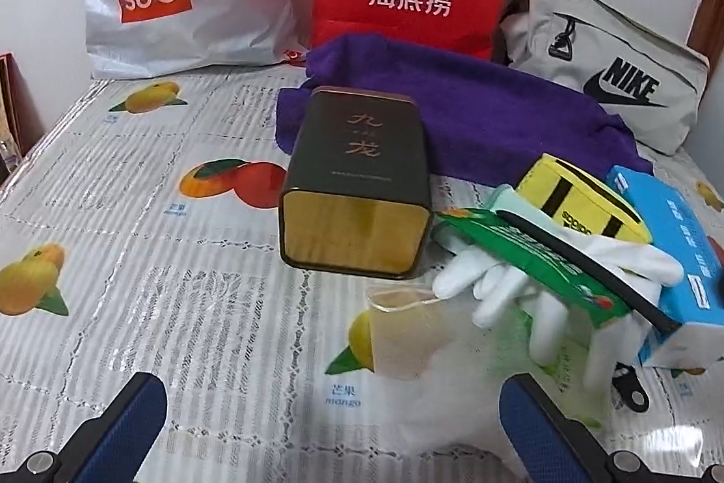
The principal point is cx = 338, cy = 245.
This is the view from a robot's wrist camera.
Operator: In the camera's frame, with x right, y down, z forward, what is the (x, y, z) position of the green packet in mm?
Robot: [94, -4, 182]
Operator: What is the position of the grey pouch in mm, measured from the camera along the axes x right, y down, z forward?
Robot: [353, -246, 381]
